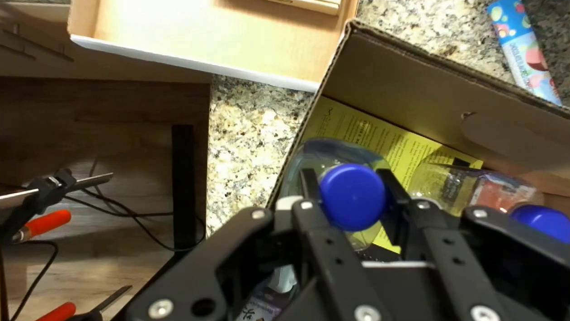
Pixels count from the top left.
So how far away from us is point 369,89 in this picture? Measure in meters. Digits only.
0.283
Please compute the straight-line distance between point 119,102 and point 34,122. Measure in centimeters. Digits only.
34.1
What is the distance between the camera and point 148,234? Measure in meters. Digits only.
1.310
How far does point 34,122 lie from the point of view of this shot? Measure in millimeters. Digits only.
1299
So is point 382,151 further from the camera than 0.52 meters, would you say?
No.
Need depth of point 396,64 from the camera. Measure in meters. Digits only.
0.200
